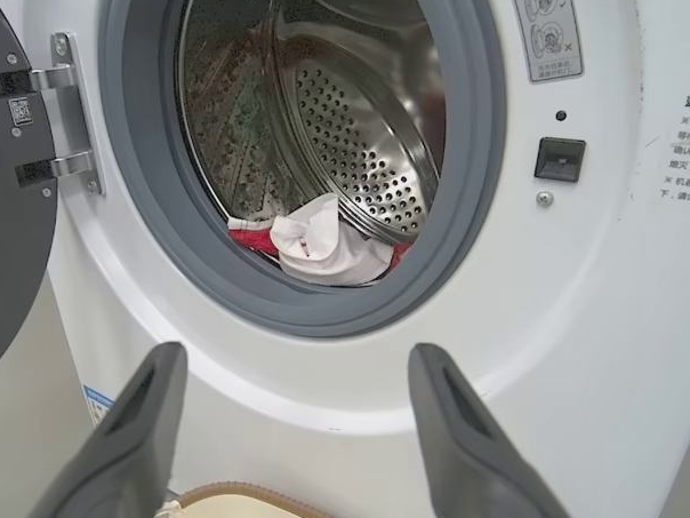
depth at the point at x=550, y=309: 350 millimeters
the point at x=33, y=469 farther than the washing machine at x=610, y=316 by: 402 millimeters
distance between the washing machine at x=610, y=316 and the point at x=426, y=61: 478 millimeters
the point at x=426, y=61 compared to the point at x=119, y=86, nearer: the point at x=119, y=86
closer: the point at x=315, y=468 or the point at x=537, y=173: the point at x=537, y=173
